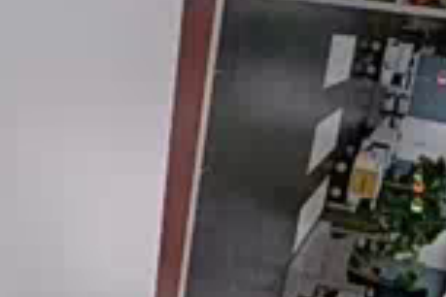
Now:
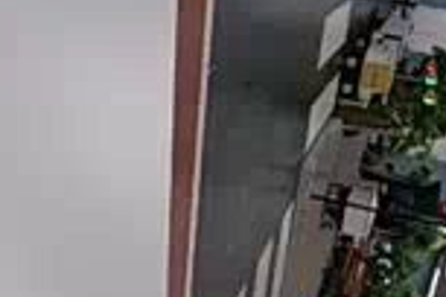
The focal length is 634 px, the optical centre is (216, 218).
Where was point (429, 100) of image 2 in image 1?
[416, 207]
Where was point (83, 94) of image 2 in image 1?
[71, 212]
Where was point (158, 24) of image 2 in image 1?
[151, 144]
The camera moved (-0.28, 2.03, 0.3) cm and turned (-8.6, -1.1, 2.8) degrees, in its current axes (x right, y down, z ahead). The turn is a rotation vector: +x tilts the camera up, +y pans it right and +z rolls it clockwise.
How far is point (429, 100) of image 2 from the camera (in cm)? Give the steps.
Match in image 1: (416, 207)
Lens distortion: small
Without the rotation = (416, 207) rotated by (8.6, 1.1, -2.8) degrees = (429, 100)
Parallax in x = 429 − 429 = 0 px, too small to triangulate
Depth ≈ 850.5 cm
